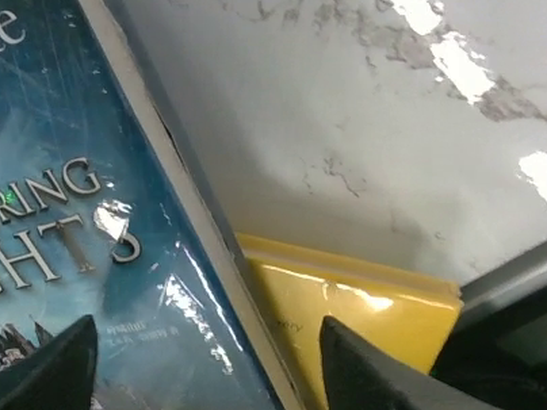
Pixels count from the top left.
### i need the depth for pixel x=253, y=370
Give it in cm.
15.3 centimeters.

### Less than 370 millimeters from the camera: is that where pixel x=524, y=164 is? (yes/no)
Yes.

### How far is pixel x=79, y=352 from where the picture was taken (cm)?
12.1 centimeters.

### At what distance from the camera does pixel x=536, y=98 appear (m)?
0.163 meters.

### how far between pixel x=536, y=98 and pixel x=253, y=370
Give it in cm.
11.3 centimeters.

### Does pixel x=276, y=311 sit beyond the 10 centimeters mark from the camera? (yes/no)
Yes.

